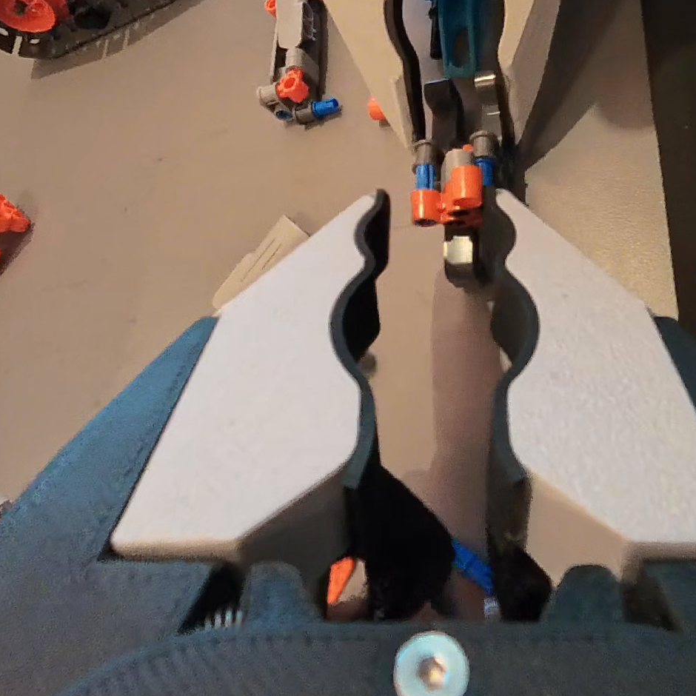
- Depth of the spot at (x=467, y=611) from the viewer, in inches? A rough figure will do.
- about 6 in
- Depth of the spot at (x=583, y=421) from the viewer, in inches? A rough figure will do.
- about 3 in
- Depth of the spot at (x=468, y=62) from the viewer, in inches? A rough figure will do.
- about 7 in
